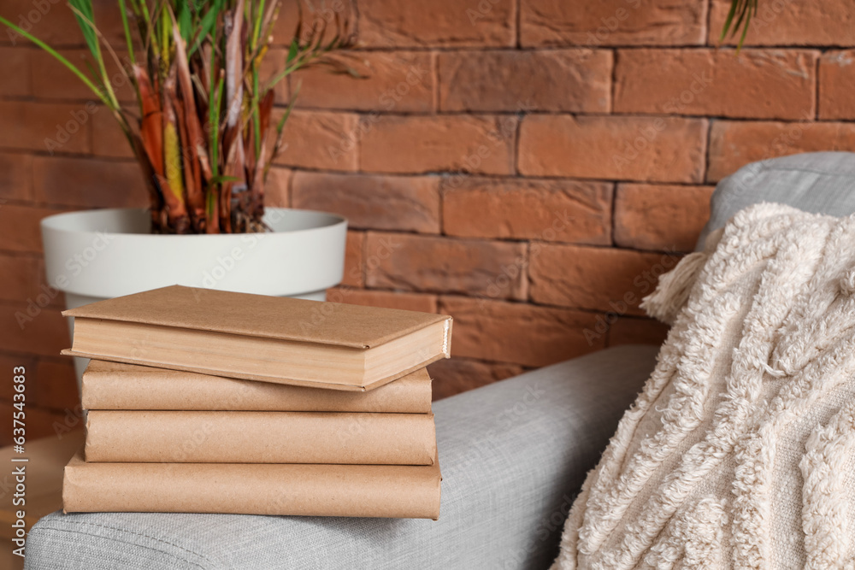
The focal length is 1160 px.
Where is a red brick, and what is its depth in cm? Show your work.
Position in the image: (717, 82)
Edges: (615, 80), (815, 84)
Size in pixels = √((815 − 615)² + (84 − 80)²) = 200 px
Physical size ≈ 18.5 cm
Depth = focal length × physical size ÷ size in pixels = 1160 × 18.5 ÷ 200 = 107.3 cm
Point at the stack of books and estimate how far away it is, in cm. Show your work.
Position in the image: (254, 405)
Edges: (83, 402), (432, 415)
Size in pixels = √((432 − 83)² + (415 − 402)²) = 349 px
Physical size ≈ 21.2 cm
Depth = focal length × physical size ÷ size in pixels = 1160 × 21.2 ÷ 349 = 70.5 cm
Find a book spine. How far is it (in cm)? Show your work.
Position in the image: (252, 490)
Edges: (62, 487), (439, 492)
Size in pixels = √((439 − 62)² + (492 − 487)²) = 377 px
Physical size ≈ 22.7 cm
Depth = focal length × physical size ÷ size in pixels = 1160 × 22.7 ÷ 377 = 69.8 cm
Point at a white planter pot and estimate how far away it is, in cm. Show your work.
Position in the image: (191, 259)
Edges: (44, 259), (342, 254)
Size in pixels = √((342 − 44)² + (259 − 254)²) = 298 px
Physical size ≈ 24.4 cm
Depth = focal length × physical size ÷ size in pixels = 1160 × 24.4 ÷ 298 = 95.0 cm
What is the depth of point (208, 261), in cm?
93.7
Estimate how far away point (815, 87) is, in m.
1.035
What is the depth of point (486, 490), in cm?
79.6
